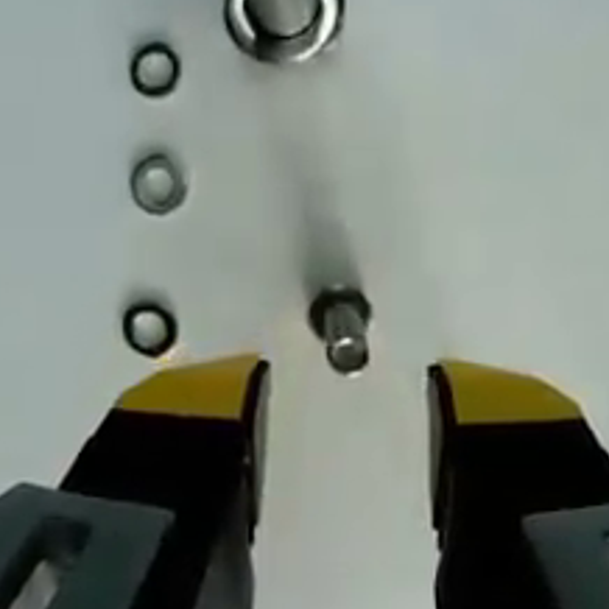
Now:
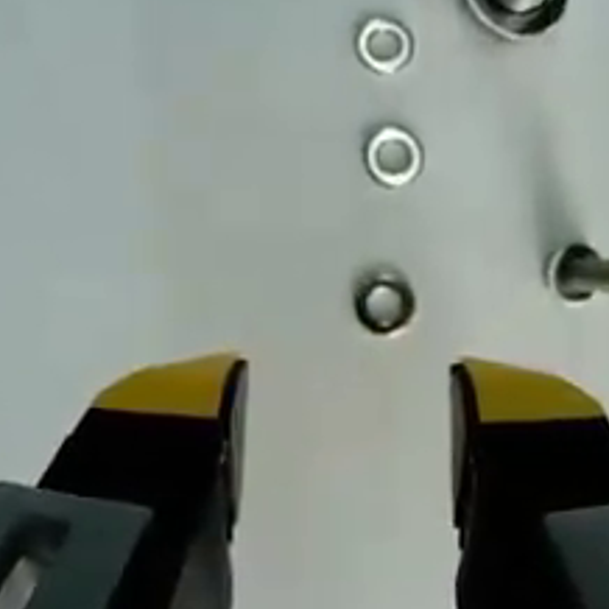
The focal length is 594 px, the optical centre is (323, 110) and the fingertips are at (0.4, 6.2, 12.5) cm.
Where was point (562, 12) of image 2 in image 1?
[327, 36]
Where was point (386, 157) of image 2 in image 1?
[152, 187]
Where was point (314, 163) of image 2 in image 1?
[86, 189]
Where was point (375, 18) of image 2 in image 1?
[150, 44]
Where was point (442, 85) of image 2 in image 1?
[210, 113]
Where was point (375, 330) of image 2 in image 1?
[142, 352]
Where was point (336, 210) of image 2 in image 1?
[106, 236]
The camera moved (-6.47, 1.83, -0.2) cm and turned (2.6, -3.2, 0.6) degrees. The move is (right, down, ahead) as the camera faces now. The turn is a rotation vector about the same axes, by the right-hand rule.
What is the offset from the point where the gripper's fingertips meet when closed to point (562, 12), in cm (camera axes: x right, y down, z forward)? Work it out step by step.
In image 1: (327, 36)
Lens distortion: too large to triangulate
Estimated depth ≈ 17.9 cm
Right of the camera ≈ 7.7 cm
Down from the camera ≈ -3.2 cm
Offset = (right, down, depth) − fingertips = (7.7, -3.2, 17.9) − (0.4, 6.2, 12.5) = (7.3, -9.4, 5.4) cm
Between the fingers? no
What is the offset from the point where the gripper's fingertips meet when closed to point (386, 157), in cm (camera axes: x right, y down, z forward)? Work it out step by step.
In image 1: (152, 187)
Lens distortion: small
With the camera's turn undone = (152, 187) rotated by (-2.6, 3.2, -0.6) degrees = (187, 215)
Parallax in x = 187 − 386 = -199 px
Pixels from centre = 187 − 323 = -136 px
Depth = (focal length × move right − pixels from centre × move ahead) ÷ parallax = (594 × (-6.47) − (-136) × (-0.2)) ÷ (-199) = (-3843.18 − 27.2) ÷ (-199) = -3870.38 ÷ (-199) = 19.4 cm
Right of the camera = (x − centre x) × depth ÷ focal length = (386 − 323) × 19.4 ÷ 594 = 2.1 cm
Down from the camera = (y − centre y) × depth ÷ focal length = (157 − 110) × 19.4 ÷ 594 = 1.5 cm
Offset = (right, down, depth) − fingertips = (2.1, 1.5, 19.4) − (0.4, 6.2, 12.5) = (1.7, -4.7, 6.9) cm
Between the fingers? no
